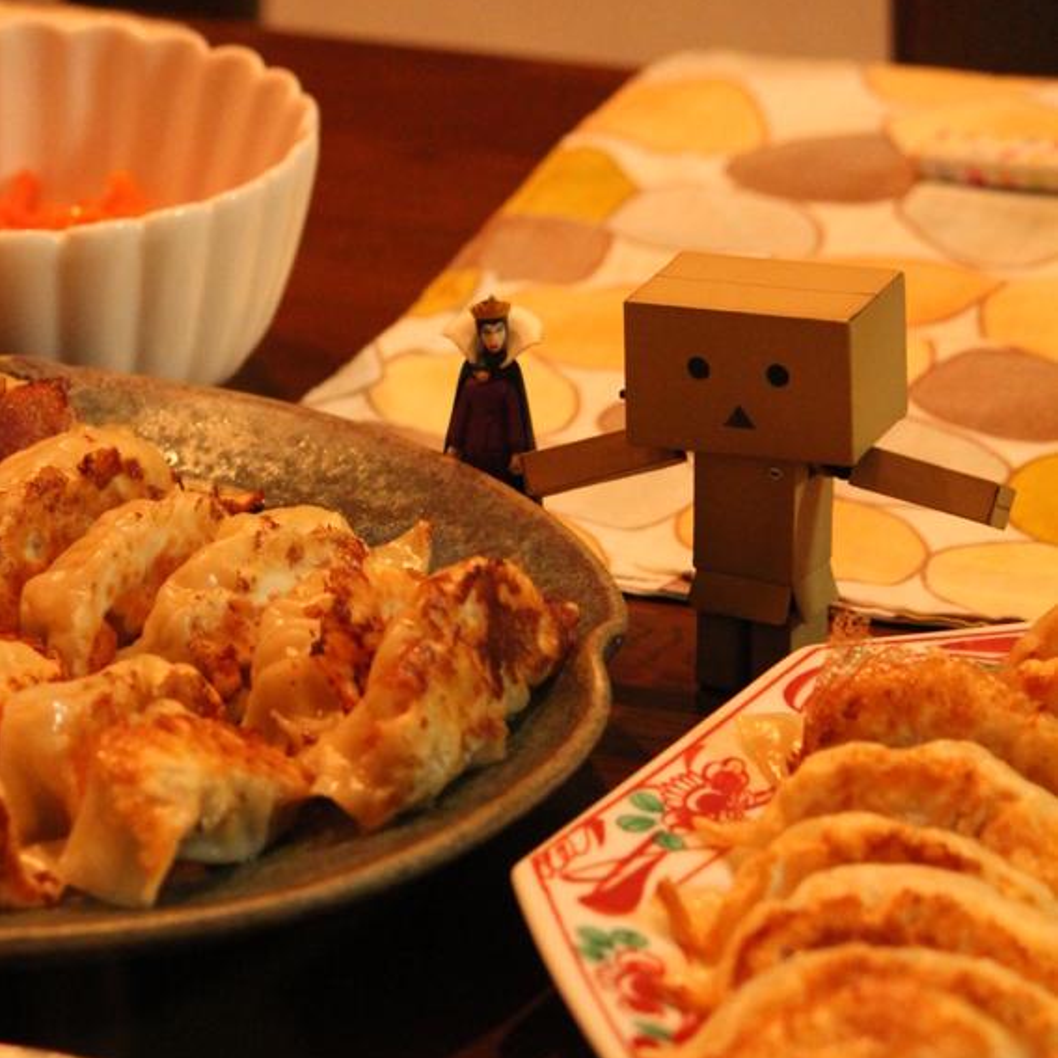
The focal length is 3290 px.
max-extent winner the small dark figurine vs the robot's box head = robot's box head
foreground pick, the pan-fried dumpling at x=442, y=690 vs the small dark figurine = pan-fried dumpling
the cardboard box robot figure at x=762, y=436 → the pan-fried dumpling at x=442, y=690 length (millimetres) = 146
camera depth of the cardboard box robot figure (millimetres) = 955
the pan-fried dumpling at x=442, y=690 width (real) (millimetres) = 43
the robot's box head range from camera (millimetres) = 940
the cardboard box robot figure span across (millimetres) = 118
